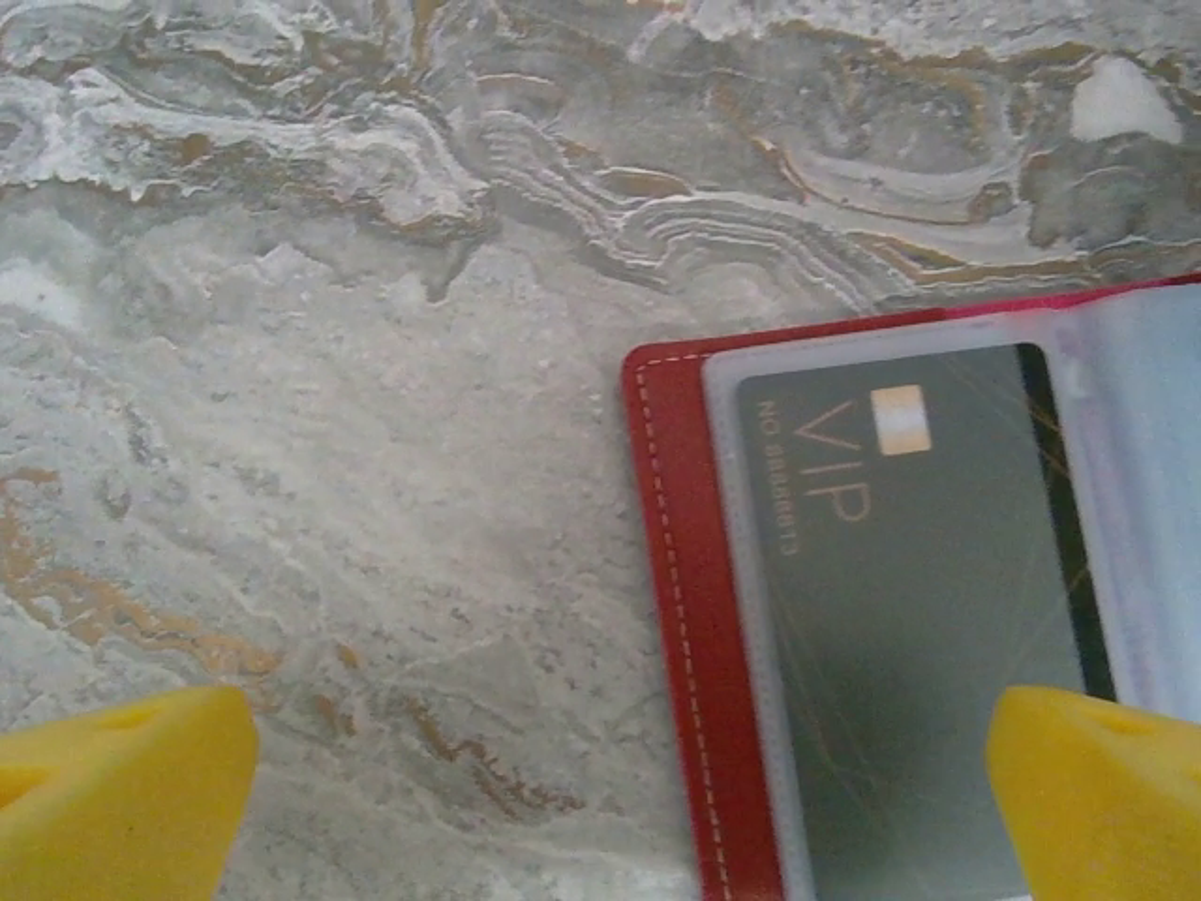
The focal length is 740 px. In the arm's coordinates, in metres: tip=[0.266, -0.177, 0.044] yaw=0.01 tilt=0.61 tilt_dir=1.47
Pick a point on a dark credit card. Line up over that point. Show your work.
Dark credit card: pixel (901, 620)
Spot straight below the gripper: (606, 690)
Offset right in the picture ≈ 0.048 m
Offset up in the picture ≈ 0.012 m
Picture right, in the arm's axes = (cos(yaw), sin(yaw)) = (cos(0.01), sin(0.01)) = (1.000, 0.010)
Picture up, in the arm's axes = (-sin(yaw), cos(yaw)) = (-0.010, 1.000)
Move = offset right · picture right + offset up · picture up = 0.048 · (1.000, 0.010) + 0.012 · (-0.010, 1.000) = (0.048, 0.012) m
Target = tip + move = (0.266, -0.177) + (0.048, 0.012) = (0.314, -0.165) m
Length of the move = √(0.048² + 0.012²) = 0.049 m
Lined up already (within 0.02 m)? 0.049 ≥ 0.02, so no
